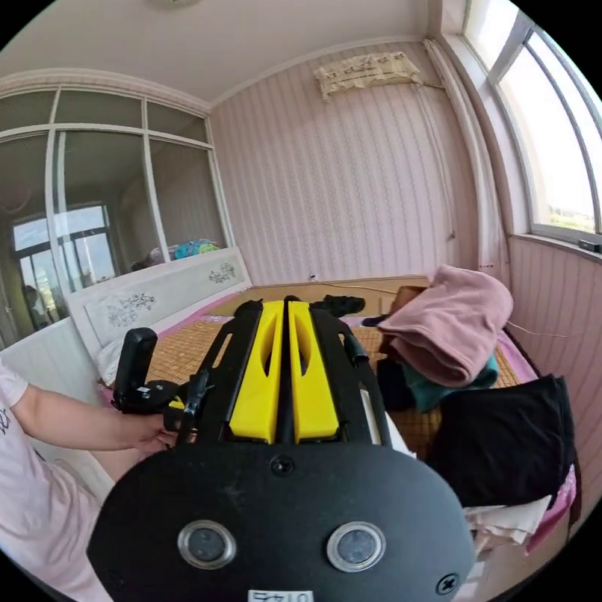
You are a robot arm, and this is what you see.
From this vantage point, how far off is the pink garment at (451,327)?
about 0.44 m
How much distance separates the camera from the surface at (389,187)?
about 1.90 m
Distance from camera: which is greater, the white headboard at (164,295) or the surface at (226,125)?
the surface at (226,125)
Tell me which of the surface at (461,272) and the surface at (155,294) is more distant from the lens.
the surface at (155,294)
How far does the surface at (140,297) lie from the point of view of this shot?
about 1.46 m
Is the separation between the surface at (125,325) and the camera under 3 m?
yes
